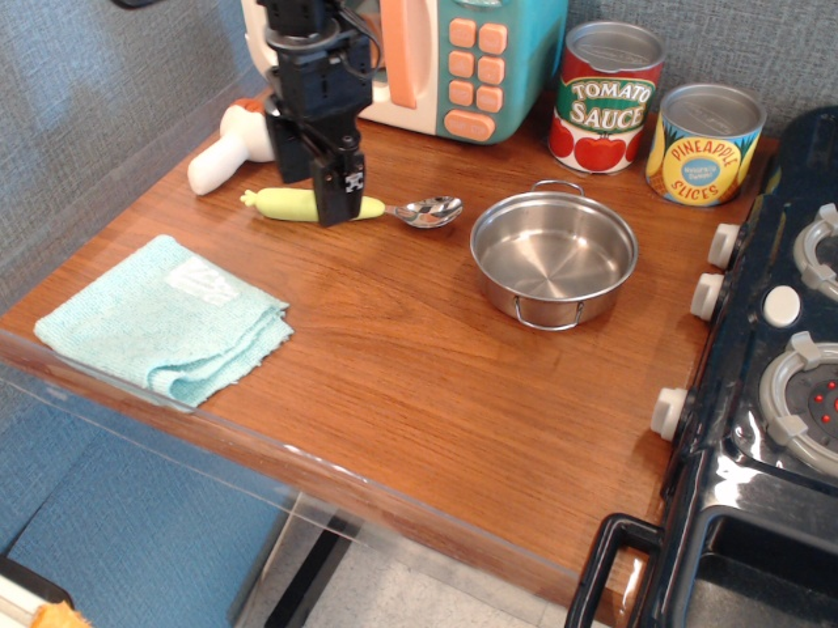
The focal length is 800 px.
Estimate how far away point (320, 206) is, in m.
0.464
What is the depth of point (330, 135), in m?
0.431
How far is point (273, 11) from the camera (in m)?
0.409
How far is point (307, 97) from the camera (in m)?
0.435
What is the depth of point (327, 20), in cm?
42.3
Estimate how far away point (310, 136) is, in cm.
46.4
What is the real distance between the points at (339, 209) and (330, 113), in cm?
5.7
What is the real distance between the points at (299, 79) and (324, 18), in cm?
3.4
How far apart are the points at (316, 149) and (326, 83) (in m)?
0.040
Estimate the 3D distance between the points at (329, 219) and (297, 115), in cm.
6.1
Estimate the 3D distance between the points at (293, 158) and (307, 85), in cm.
8.1
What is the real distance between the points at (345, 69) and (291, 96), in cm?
3.4
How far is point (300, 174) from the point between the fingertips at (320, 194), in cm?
2.7
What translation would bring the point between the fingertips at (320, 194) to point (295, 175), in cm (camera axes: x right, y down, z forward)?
-1.8, -1.4, 1.5
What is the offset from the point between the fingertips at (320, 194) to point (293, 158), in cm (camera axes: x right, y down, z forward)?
-1.7, -2.3, 0.6
